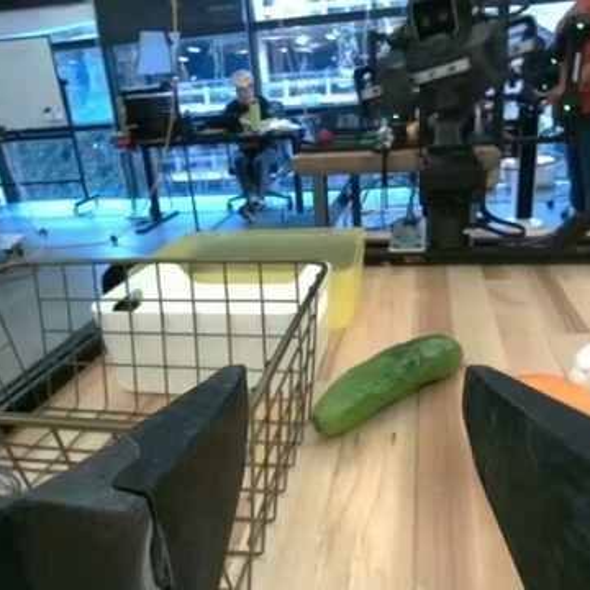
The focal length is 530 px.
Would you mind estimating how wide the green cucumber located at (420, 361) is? 3.7 cm.
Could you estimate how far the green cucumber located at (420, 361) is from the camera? 42.9 cm.
